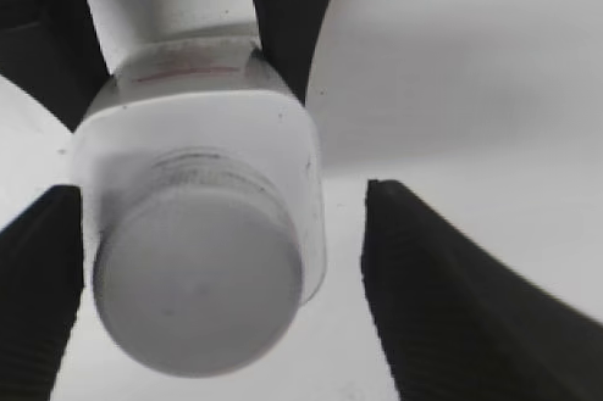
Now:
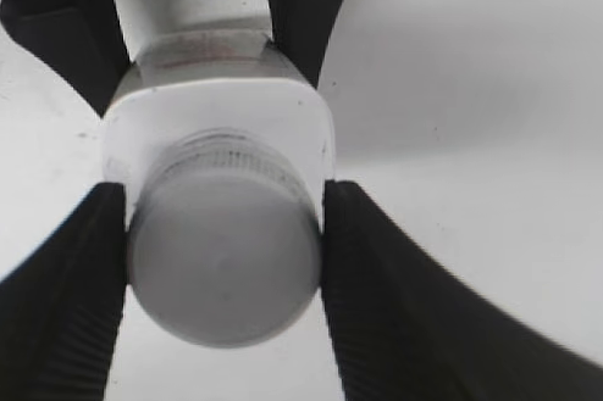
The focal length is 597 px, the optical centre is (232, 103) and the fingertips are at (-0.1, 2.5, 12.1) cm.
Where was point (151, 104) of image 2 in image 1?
[121, 122]
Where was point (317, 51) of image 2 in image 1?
[304, 59]
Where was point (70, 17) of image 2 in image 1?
[34, 32]
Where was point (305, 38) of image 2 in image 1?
[290, 45]
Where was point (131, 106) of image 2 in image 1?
[99, 125]
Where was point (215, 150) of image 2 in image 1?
[187, 170]
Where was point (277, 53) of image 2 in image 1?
[262, 62]
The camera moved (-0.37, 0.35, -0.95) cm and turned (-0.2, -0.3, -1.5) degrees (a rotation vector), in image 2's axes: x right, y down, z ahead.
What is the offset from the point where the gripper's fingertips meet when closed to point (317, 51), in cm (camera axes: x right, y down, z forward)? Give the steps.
In image 1: (304, 59)
Lens distortion: small
Corrected for the turn = (304, 59) rotated by (0.2, 0.3, 1.5) degrees = (308, 59)
Parallax in x = 308 - 317 = -9 px, too small to triangulate
Depth by eye ≈ 17.0 cm
Right of the camera = (x - centre x) * depth / focal length = (317 - 232) * 17.0 / 597 = 2.4 cm
Down from the camera = (y - centre y) * depth / focal length = (51 - 103) * 17.0 / 597 = -1.5 cm
Offset = (right, down, depth) - fingertips = (2.4, -1.5, 17.0) - (-0.1, 2.5, 12.1) = (2.5, -4.0, 4.9) cm
Would closing now pinch that exact spot? no
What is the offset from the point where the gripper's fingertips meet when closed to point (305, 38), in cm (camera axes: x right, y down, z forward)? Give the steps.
In image 1: (290, 45)
Lens distortion: small
Corrected for the turn = (290, 45) rotated by (0.2, 0.3, 1.5) degrees = (295, 44)
Parallax in x = 295 - 305 = -10 px
Pixels from centre = 295 - 232 = 63 px
Depth = (focal length * move right - pixels from centre * move ahead) / parallax = (597 * (-0.37) - 63 * (-0.95)) / (-10) = (-220.89 - (-59.85)) / (-10) = -161.04 / (-10) = 16.1 cm
Right of the camera = (x - centre x) * depth / focal length = (305 - 232) * 16.1 / 597 = 2.0 cm
Down from the camera = (y - centre y) * depth / focal length = (38 - 103) * 16.1 / 597 = -1.8 cm
Offset = (right, down, depth) - fingertips = (2.0, -1.8, 16.1) - (-0.1, 2.5, 12.1) = (2.1, -4.3, 4.0) cm
Would closing now pinch that exact spot? no
